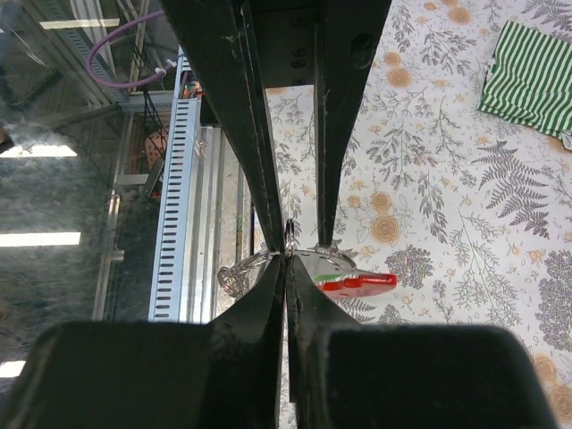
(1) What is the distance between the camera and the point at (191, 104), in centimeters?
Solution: 55.6 cm
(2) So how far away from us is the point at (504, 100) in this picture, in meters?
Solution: 0.525 m
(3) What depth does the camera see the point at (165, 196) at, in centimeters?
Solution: 50.4 cm
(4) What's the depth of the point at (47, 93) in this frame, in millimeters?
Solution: 572 mm
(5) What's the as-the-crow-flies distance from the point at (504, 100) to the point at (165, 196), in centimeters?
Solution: 52.6 cm
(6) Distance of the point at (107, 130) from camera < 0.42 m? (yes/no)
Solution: no
